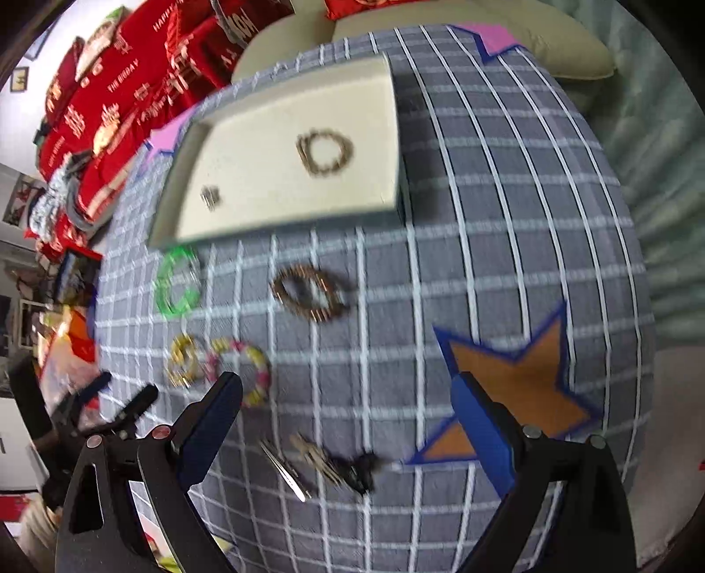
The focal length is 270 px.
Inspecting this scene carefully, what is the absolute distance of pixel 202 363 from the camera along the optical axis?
9.46 inches

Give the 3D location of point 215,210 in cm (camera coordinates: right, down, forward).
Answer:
(-14.5, -10.1, 26.5)

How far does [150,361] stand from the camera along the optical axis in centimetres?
27.2

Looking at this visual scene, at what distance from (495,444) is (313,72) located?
35.8 centimetres

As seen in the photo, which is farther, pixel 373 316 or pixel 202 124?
pixel 202 124

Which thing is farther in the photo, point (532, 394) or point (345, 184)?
point (345, 184)

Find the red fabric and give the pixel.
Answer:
[128,84]

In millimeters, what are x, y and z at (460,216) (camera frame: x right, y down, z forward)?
(87, -64, 185)

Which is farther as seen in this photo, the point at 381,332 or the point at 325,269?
the point at 325,269

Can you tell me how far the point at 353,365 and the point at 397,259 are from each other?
84 mm

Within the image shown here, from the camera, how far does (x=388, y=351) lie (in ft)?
0.614

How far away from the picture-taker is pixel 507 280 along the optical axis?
168 millimetres

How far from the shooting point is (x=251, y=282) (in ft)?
0.768

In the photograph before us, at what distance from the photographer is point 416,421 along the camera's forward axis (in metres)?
0.173

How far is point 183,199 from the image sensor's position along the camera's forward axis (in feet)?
0.957

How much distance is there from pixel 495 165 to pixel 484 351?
0.152 m

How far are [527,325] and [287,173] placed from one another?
244 mm

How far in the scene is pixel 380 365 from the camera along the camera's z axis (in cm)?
18.7
